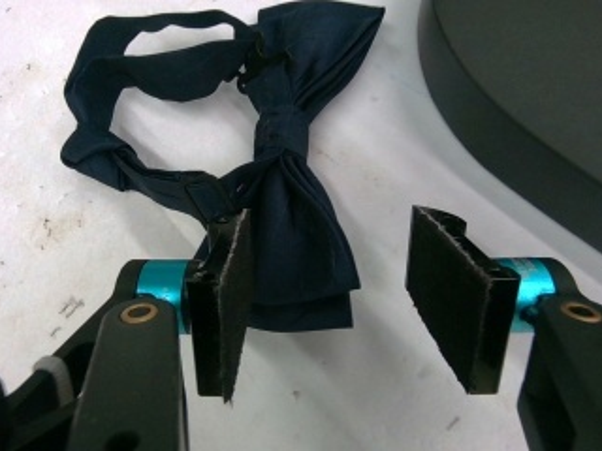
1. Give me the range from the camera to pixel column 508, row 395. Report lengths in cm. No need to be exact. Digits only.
12
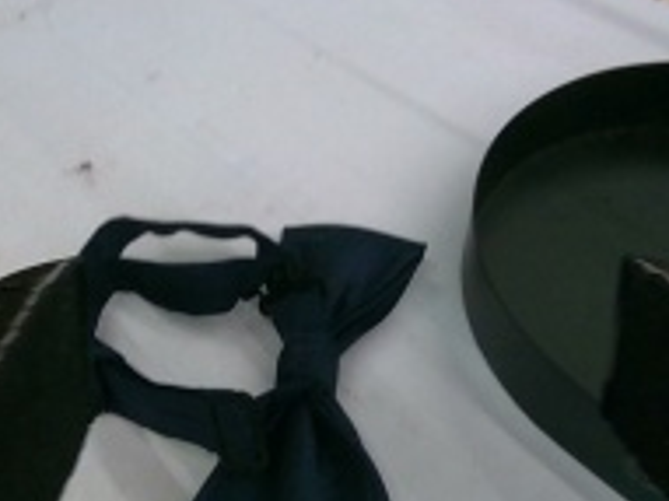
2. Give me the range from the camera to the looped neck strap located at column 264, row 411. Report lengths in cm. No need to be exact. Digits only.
19
